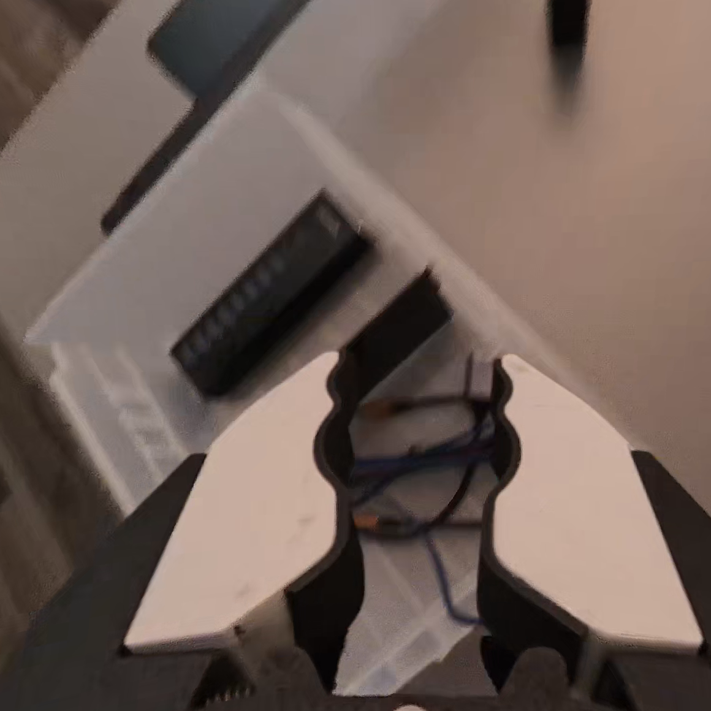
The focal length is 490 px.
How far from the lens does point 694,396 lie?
0.253 metres

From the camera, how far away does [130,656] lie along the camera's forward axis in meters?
0.063

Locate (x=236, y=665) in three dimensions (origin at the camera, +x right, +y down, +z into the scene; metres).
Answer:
(-0.015, 0.040, 0.063)

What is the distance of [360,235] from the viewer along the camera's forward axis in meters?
0.338

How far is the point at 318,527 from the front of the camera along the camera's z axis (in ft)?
0.252

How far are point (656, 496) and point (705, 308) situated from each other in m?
0.244

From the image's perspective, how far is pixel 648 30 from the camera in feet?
1.005

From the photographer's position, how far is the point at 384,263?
1.160 ft

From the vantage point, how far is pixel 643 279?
27.7cm

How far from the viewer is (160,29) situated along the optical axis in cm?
49.5

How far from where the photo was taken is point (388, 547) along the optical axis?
0.311 meters

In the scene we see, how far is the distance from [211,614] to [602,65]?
37.8 cm

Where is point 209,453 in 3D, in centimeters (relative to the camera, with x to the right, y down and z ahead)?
(-2.6, 1.9, 9.6)

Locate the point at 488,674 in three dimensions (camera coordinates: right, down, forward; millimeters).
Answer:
(80, 191, 271)

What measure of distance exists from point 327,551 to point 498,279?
274 mm
